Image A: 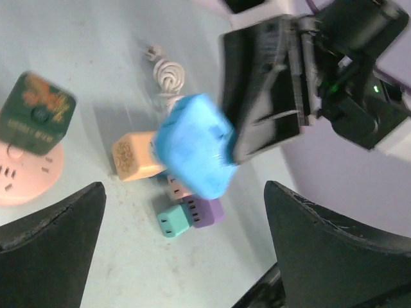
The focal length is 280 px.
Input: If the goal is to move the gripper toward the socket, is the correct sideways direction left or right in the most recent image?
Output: left
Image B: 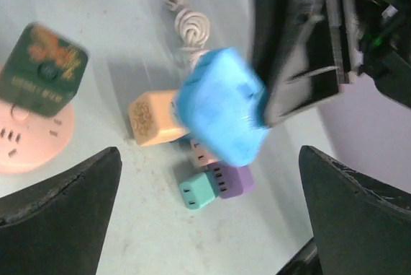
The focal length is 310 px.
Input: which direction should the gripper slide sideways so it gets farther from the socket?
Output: right
